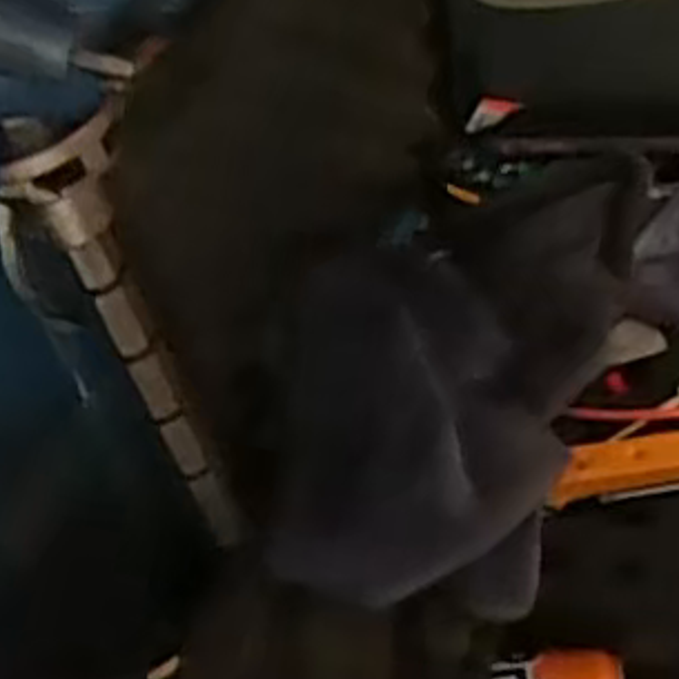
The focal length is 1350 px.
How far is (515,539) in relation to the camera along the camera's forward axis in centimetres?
57.3

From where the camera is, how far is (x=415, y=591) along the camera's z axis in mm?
565

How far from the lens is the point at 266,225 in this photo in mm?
640

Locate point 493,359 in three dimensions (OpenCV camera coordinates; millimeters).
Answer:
(73, 9, 634)

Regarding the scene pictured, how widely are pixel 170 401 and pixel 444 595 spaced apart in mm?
139

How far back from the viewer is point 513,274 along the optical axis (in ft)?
2.246

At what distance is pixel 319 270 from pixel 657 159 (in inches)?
9.12

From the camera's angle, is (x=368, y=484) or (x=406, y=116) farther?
(x=406, y=116)

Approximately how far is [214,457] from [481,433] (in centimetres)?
11.8

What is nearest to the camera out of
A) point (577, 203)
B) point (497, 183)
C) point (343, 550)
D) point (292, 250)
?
point (343, 550)

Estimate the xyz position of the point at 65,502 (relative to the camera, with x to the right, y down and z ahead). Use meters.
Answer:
(-0.124, 0.074, 0.648)

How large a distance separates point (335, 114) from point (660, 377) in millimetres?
225

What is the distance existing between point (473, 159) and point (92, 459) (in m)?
0.318

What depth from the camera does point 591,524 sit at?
0.631m

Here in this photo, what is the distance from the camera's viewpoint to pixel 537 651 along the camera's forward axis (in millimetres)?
607

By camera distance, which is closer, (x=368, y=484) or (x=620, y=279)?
(x=368, y=484)

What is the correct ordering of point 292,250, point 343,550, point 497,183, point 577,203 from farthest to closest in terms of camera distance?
point 497,183
point 577,203
point 292,250
point 343,550

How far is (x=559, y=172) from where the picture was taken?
0.765 meters

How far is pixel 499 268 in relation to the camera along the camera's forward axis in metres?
0.688

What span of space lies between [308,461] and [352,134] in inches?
8.97

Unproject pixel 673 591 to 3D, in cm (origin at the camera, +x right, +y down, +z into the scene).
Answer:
(15.2, 11.5, 60.5)

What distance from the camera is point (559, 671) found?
23.25 inches

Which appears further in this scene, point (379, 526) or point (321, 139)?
point (321, 139)
